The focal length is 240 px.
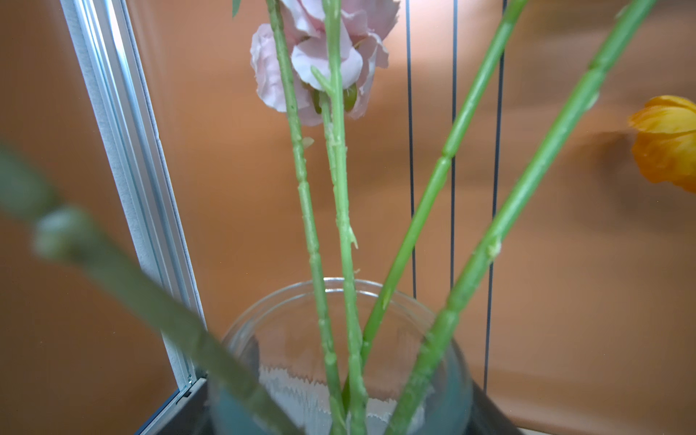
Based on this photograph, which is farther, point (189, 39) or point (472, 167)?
point (189, 39)

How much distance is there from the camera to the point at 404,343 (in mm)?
89

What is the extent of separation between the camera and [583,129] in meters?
0.193

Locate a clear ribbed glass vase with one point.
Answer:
(339, 301)

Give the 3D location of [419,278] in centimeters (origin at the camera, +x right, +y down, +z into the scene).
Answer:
(8.7, 6.7, 26.4)

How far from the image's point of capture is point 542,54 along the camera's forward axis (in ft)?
0.621

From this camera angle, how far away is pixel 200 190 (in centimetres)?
32.7

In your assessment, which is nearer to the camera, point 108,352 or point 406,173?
point 406,173

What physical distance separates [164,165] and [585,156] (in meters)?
0.460

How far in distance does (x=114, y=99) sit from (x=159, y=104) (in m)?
0.045

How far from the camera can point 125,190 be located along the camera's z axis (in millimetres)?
312

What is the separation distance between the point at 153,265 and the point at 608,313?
51.5cm

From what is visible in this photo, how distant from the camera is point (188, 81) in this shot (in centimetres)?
29.2

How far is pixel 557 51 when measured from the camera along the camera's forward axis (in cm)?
18.6

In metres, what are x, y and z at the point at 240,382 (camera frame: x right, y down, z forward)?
(-0.027, 0.044, 0.068)

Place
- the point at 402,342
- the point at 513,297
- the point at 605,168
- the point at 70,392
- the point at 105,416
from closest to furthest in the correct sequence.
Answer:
1. the point at 402,342
2. the point at 605,168
3. the point at 513,297
4. the point at 70,392
5. the point at 105,416

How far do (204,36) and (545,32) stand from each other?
32.4 cm

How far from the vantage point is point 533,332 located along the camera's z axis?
0.795ft
